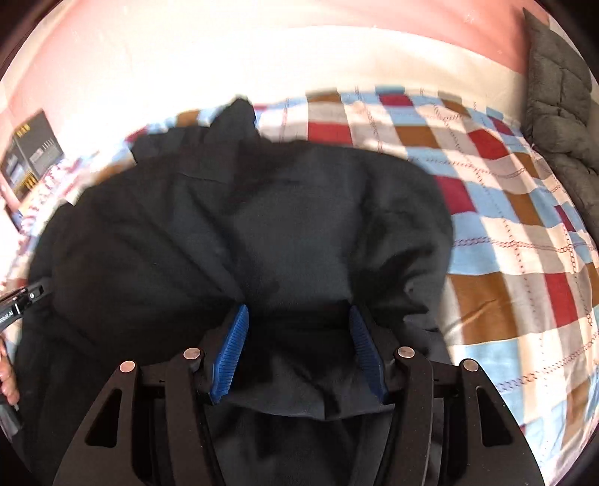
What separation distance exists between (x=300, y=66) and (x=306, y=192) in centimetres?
42.4

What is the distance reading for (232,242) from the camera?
11.8 cm

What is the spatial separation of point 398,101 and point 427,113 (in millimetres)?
66

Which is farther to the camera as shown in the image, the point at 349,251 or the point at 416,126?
the point at 416,126

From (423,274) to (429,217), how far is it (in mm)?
37

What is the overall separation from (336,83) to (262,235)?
452mm

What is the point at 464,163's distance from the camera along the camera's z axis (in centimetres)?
26.3

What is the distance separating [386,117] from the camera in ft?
1.112

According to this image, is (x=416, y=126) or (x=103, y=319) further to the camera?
(x=416, y=126)

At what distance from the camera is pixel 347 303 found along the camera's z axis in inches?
4.53

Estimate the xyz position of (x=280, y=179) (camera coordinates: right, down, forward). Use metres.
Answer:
(-0.009, -0.040, 0.124)

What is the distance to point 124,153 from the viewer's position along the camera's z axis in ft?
1.240

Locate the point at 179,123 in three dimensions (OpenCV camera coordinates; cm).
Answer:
(-25.7, -27.9, 40.0)

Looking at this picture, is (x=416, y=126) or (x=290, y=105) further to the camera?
(x=290, y=105)

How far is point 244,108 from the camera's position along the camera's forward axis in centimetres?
21.3

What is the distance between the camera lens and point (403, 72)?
340 mm

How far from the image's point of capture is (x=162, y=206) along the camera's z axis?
0.391ft

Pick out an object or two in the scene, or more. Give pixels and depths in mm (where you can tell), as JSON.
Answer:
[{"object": "garment", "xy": [262, 224], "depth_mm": 117}, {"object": "checkered bed cover", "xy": [505, 224]}, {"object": "grey quilted cushion", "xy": [562, 94]}]
